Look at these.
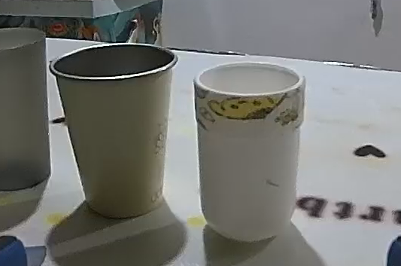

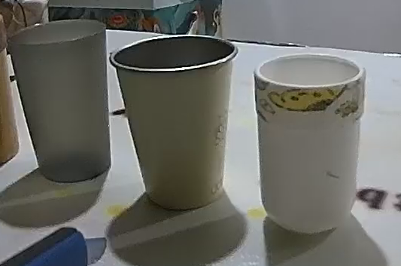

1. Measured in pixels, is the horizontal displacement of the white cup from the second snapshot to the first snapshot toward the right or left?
left
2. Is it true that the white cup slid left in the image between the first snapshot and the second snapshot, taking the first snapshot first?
no
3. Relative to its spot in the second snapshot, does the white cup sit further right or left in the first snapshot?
left
